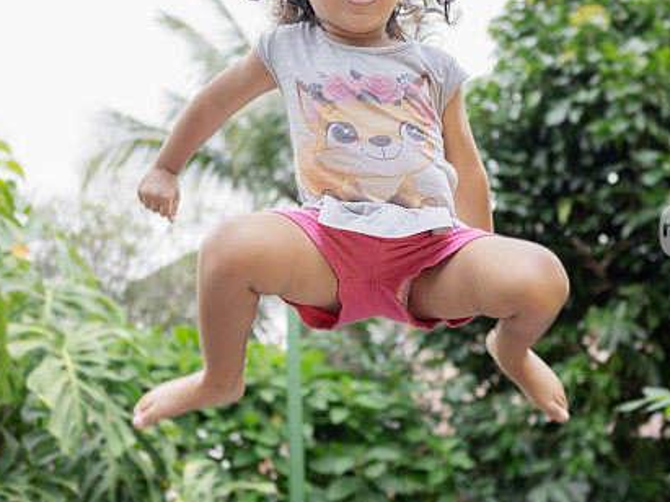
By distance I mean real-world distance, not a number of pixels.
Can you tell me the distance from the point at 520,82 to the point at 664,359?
1.29 metres

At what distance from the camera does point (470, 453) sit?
13.2 feet

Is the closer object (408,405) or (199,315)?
(199,315)

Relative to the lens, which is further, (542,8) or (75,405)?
(542,8)

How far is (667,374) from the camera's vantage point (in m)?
3.70

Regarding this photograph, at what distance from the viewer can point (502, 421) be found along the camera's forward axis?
3865 mm

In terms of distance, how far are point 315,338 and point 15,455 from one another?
204 cm

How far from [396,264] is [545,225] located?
294 cm

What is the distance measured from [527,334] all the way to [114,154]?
4.99 meters

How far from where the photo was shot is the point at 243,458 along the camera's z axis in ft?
11.6

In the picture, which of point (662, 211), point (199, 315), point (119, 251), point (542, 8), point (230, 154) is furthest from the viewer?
point (119, 251)

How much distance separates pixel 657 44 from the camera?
3.40m

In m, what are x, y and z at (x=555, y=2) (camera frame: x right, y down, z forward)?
(0.99, -1.12, 3.86)

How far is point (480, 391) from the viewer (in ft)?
14.1

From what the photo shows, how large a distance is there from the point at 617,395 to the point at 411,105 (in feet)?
9.13

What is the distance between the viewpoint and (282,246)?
0.97m

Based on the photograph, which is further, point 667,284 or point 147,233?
point 147,233

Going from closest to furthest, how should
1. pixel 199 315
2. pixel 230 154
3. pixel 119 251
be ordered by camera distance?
1. pixel 199 315
2. pixel 230 154
3. pixel 119 251

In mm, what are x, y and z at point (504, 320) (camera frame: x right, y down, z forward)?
(204, 83, 1048)

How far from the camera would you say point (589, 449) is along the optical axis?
350cm

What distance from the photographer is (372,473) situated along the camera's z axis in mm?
3573

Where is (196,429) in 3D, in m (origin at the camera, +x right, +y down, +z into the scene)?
(-0.55, 0.71, 3.50)

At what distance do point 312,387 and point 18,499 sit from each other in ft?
5.09
